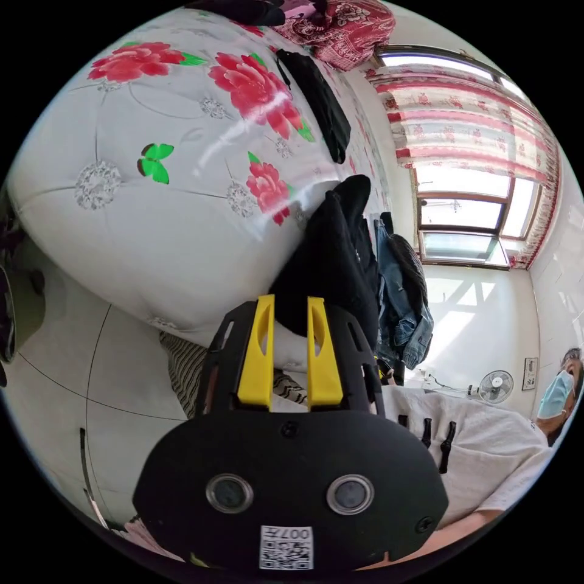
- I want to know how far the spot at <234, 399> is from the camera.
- Roughly 0.060 m.
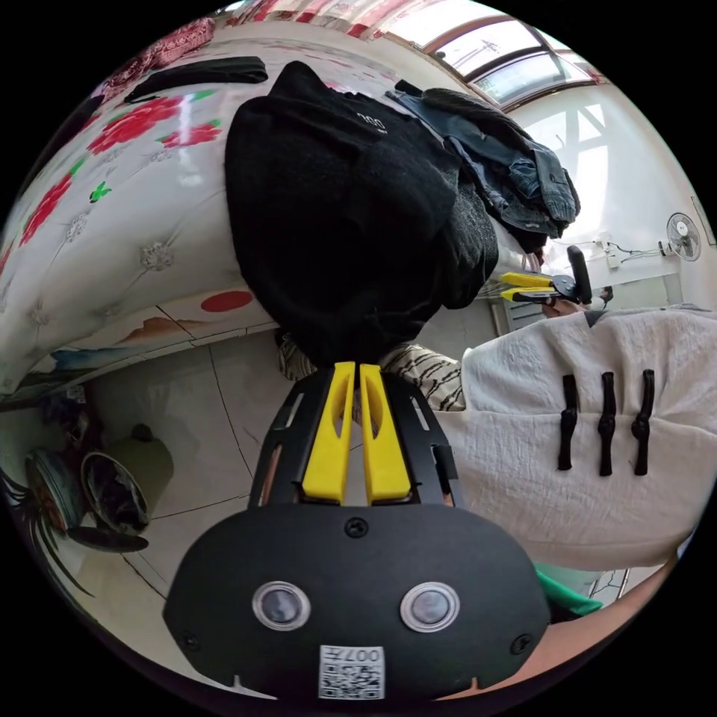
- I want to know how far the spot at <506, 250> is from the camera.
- Roughly 0.463 m.
